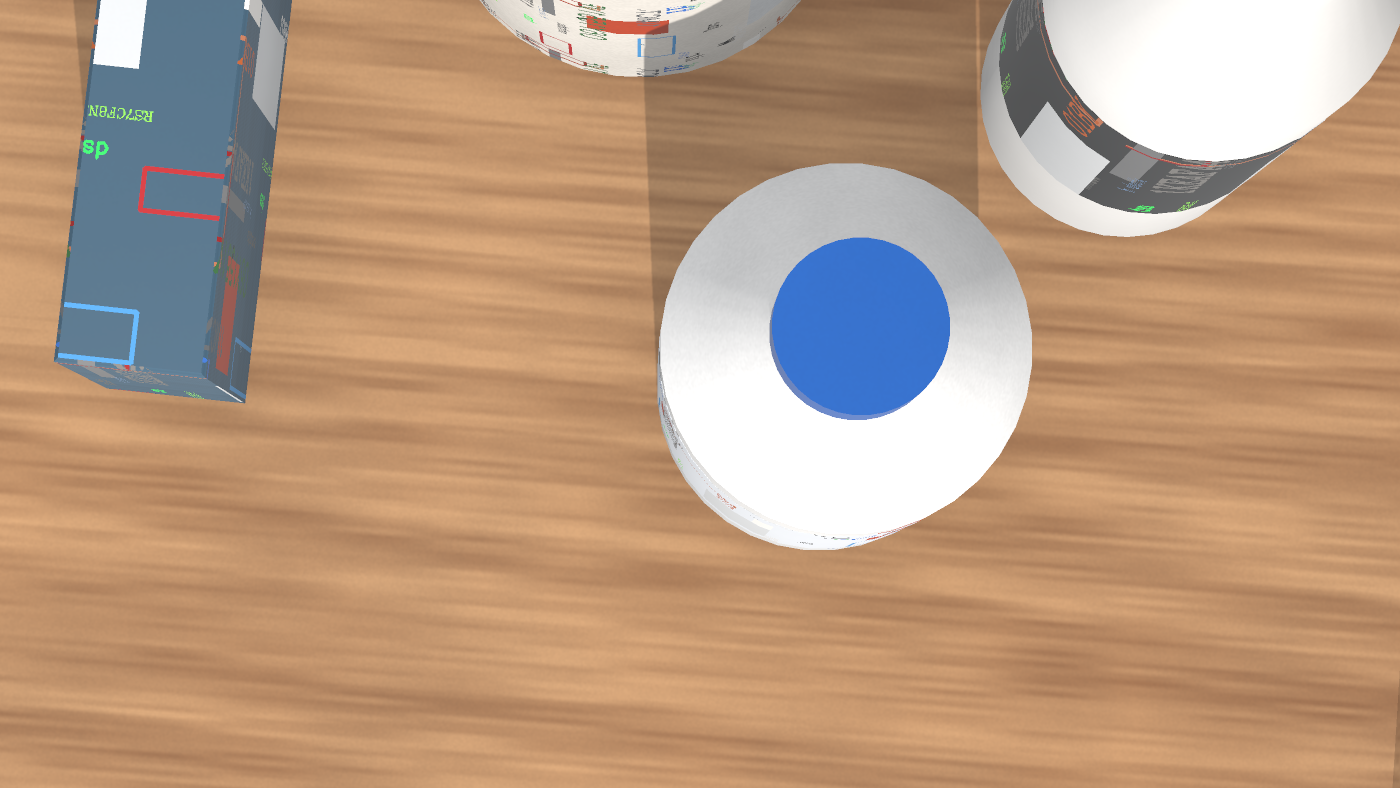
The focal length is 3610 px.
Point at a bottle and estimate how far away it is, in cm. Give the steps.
Position in the image: (840, 356)
Opposite edges: (658, 357), (1031, 357)
Span in the image = 1031 - 658 = 373 px
Actual span: about 6.7 cm
Distance from the camera = focal length * actual span / span in the image = 3610 * 6.7 / 373 = 64.8 cm
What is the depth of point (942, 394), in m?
0.63
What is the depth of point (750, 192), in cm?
64.9
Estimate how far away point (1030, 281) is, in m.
0.75
